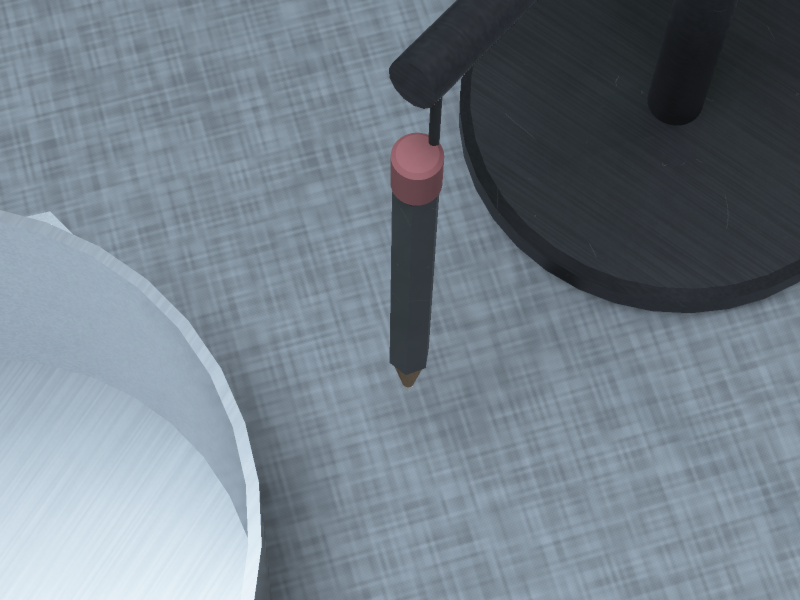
Input: Please determine whether the pencil near column 413, row 250 is closer to the camera than the surface at column 332, row 35.
Output: Yes
Input: How far back from the lens is the surface at column 755, row 214?
Output: 53.1 centimeters
Input: Which one's further back, the surface at column 486, row 38 or the surface at column 670, row 279?
Output: The surface at column 670, row 279
Input: Measure the straight-line distance from the surface at column 89, row 457 to the pencil near column 413, row 250.
Output: 16.1 centimeters
Input: what depth is the surface at column 122, row 479 at
Output: 50.7 centimeters
Input: what's the real distance the surface at column 670, row 279 to the surface at column 486, row 38
Output: 20.6 centimeters
